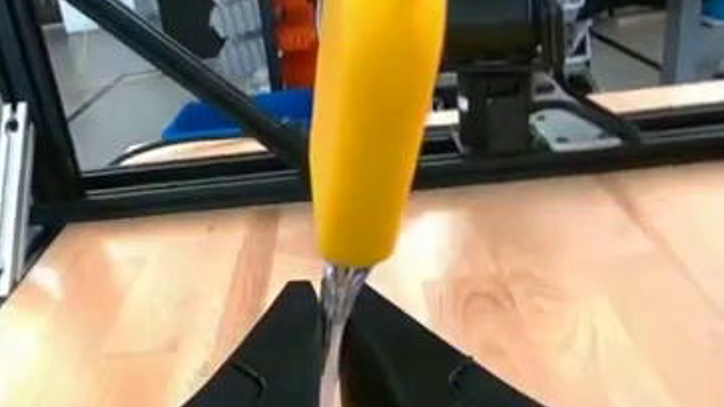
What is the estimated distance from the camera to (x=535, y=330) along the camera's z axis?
347 millimetres

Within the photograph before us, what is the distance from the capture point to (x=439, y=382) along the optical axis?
71mm

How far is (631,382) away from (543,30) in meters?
0.256

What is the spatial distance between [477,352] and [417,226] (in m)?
0.141

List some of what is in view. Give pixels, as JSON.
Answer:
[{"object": "yellow-headed clear-handled utensil", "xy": [373, 54]}]

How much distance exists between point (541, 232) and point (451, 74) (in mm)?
137

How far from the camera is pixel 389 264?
415 millimetres

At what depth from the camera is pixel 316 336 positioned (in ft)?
0.272

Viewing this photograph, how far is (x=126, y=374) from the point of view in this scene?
330mm

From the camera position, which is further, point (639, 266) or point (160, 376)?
point (639, 266)

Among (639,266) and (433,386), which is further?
(639,266)

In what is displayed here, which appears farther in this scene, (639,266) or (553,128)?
(553,128)

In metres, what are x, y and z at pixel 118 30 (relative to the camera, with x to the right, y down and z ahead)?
(-0.177, -0.126, 0.445)

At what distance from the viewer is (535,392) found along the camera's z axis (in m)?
0.306

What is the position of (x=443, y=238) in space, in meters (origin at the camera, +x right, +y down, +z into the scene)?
(0.052, 0.023, 0.440)

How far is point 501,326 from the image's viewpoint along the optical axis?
352mm

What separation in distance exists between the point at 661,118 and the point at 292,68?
1.944m

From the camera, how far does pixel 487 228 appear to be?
449 mm
